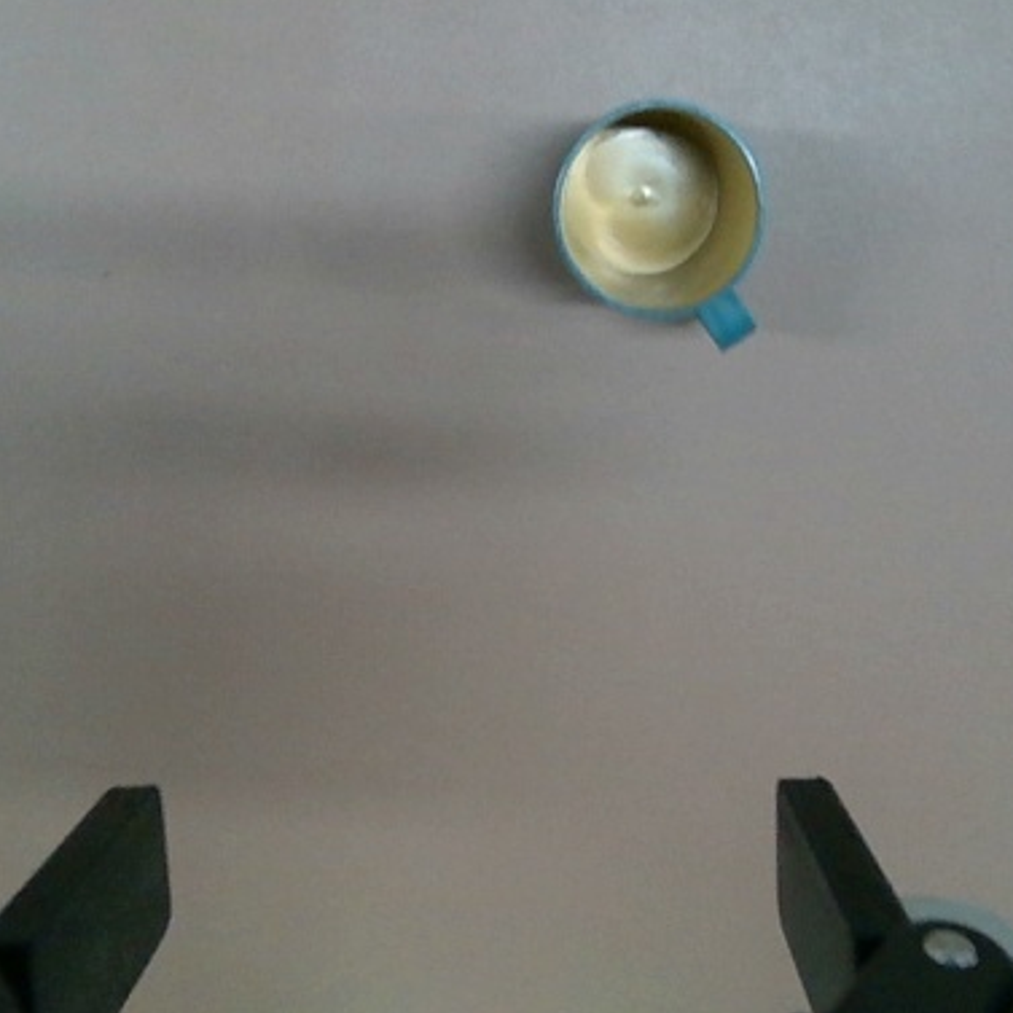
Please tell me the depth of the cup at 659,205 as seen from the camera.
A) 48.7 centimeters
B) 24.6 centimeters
A) 48.7 centimeters
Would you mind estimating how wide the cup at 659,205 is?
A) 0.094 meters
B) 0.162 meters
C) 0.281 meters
A) 0.094 meters
